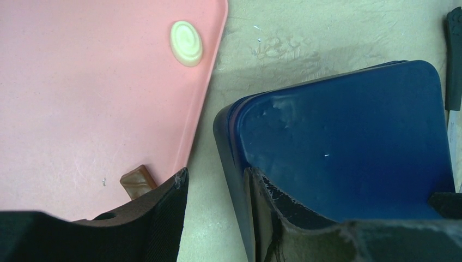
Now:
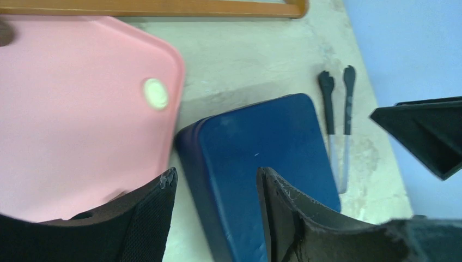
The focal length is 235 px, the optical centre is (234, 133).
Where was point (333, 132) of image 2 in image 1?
[456, 107]
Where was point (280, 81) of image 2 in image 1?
[376, 27]
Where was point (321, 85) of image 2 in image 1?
[447, 32]
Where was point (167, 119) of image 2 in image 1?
[199, 76]
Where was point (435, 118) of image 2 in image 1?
out of view
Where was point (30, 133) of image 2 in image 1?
[37, 88]
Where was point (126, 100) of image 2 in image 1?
[148, 50]
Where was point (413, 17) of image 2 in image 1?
out of view
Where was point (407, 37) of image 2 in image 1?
out of view
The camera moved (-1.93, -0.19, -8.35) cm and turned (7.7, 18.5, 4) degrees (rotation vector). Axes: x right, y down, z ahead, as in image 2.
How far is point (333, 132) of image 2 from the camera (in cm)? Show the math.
Match in image 1: (456, 107)
Lens distortion: small
Without the rotation = (456, 107) rotated by (-7.7, -18.5, -4) degrees = (341, 131)
Shift in x = 341 - 333 = 8 px, too small to triangulate
Depth ≈ 44.6 cm
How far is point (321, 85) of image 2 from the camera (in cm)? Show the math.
Match in image 1: (447, 32)
Lens distortion: small
Without the rotation = (447, 32) rotated by (-7.7, -18.5, -4) degrees = (327, 73)
Shift in y = 73 - 85 = -12 px
Pixels from centre = 73 - 133 = -60 px
Depth = (focal length · move down - pixels from centre · move ahead) / shift = (235 · (-0.19) - (-60) · (-8.35)) / (-12) = (-44.65 - 501) / (-12) = -545.65 / (-12) = 45.5 cm
